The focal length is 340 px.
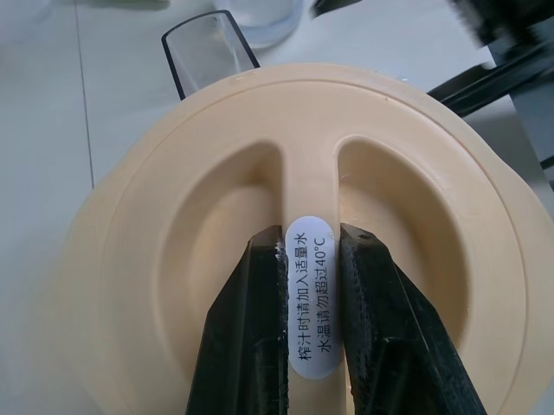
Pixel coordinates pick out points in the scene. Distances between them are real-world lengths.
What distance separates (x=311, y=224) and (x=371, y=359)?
3.7 centimetres

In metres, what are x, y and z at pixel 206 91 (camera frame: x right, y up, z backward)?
(-0.023, 0.038, -0.110)

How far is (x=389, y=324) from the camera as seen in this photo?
0.202ft

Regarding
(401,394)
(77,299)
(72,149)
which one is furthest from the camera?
(72,149)

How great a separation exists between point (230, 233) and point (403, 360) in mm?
67

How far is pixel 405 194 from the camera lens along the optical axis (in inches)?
4.27

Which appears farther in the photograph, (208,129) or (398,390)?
(208,129)

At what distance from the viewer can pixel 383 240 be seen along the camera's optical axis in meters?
0.11

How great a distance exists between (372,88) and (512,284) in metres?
0.07

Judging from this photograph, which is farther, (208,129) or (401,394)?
(208,129)

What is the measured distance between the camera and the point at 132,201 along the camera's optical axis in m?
0.10

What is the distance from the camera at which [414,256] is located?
11.1 centimetres

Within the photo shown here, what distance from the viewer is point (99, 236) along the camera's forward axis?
0.10 metres

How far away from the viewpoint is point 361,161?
10.9cm

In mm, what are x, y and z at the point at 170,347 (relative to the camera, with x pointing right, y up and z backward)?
(-28, -36, -89)

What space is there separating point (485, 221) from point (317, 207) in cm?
5.0

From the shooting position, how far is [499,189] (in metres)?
0.10

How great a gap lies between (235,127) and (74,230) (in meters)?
0.06

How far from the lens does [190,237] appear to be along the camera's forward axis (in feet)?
0.35

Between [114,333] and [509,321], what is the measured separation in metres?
0.10

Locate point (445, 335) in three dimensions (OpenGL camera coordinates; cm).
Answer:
(3.1, -2.3, -6.2)

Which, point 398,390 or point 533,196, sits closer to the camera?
point 398,390

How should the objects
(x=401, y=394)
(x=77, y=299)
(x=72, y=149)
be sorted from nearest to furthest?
(x=401, y=394) < (x=77, y=299) < (x=72, y=149)
